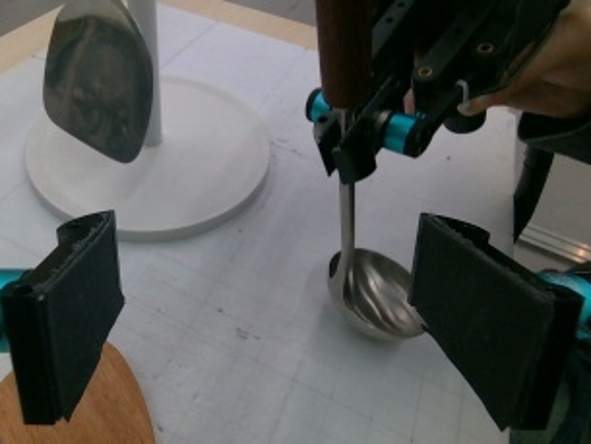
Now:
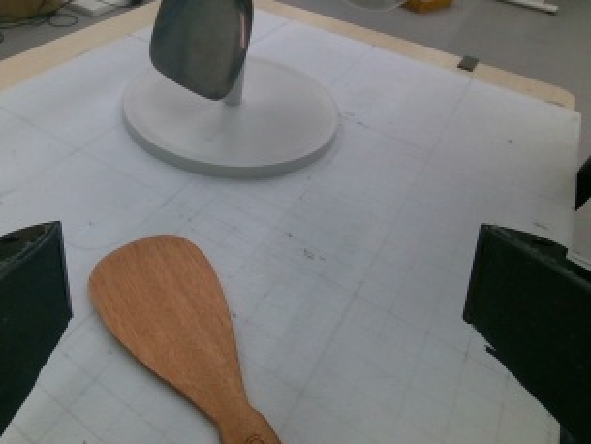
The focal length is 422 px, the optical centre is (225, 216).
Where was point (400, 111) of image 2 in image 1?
hidden
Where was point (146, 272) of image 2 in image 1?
hidden
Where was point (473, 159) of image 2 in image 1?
[413, 185]
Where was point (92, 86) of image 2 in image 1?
out of view
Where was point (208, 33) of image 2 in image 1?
[104, 91]
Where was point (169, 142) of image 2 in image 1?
[80, 205]
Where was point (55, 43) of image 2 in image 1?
out of view
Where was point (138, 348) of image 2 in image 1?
out of view
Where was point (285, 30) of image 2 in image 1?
[211, 35]
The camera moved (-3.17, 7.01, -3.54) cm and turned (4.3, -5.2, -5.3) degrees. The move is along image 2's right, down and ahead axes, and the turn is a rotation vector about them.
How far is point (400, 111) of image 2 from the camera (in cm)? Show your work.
Match in image 1: hidden, so can't triangulate
Depth ≈ 44.2 cm
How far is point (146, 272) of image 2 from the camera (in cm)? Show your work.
Match in image 1: hidden, so can't triangulate
Depth ≈ 26.6 cm
